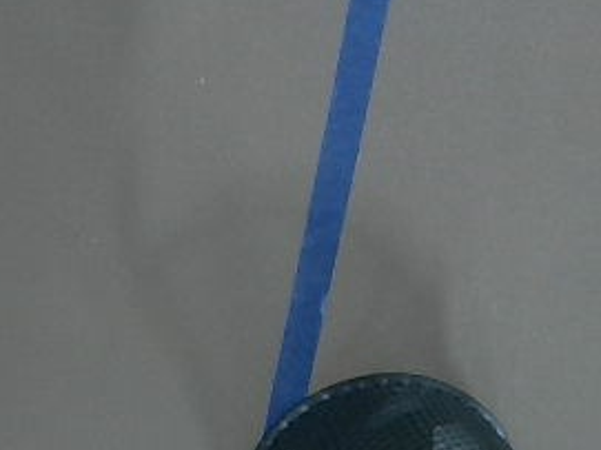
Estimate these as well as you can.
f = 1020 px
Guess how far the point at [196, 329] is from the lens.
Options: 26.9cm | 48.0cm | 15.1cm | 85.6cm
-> 26.9cm
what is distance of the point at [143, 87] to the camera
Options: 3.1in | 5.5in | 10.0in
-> 10.0in
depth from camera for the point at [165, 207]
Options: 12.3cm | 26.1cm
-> 26.1cm
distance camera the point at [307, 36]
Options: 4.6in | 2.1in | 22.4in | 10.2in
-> 10.2in
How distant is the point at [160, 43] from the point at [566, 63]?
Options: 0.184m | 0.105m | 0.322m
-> 0.105m
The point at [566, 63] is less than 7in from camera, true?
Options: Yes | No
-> No
